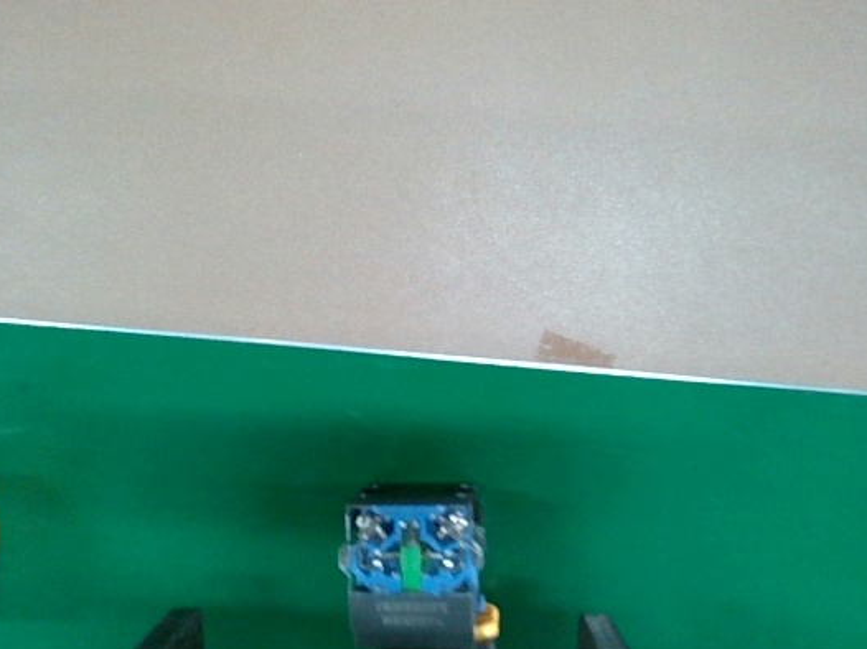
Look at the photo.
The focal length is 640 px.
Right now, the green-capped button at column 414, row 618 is 0.4 in from the gripper tips.
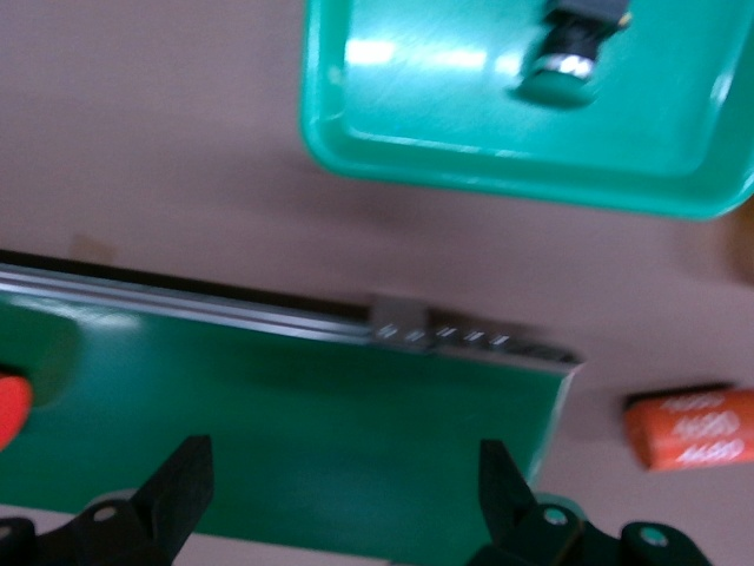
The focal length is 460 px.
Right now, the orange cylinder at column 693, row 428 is 10.1 in from the gripper tips.
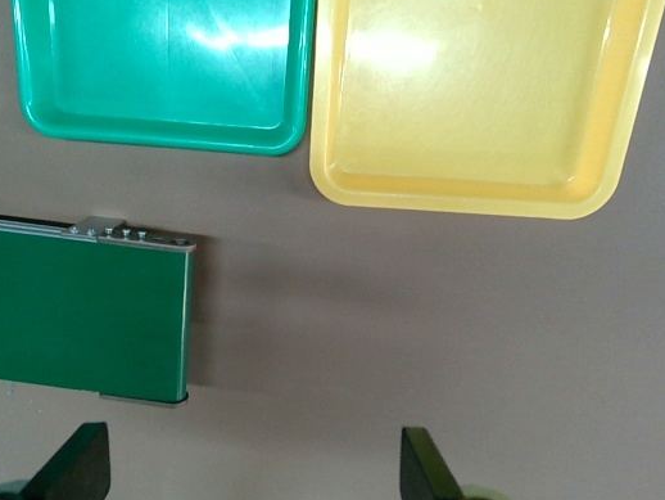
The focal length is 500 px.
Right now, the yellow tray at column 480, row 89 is 14.9 in from the gripper tips.
